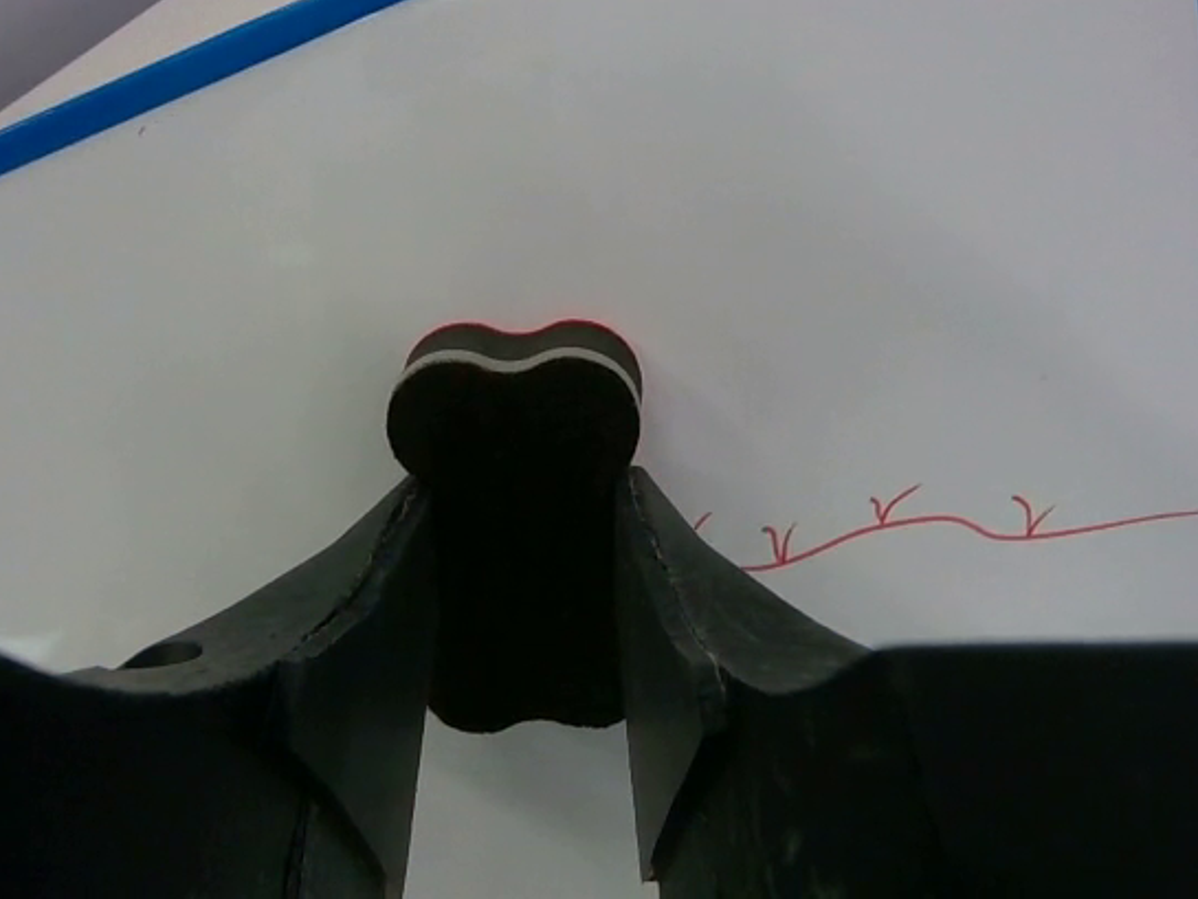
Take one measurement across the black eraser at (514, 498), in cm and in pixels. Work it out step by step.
Physical span: about 6.7 cm
Opposite edges: (514, 333), (514, 724)
Apparent span = 724 - 333 = 391 px
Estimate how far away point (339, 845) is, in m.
0.08
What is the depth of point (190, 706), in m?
0.05
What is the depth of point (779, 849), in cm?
5.4
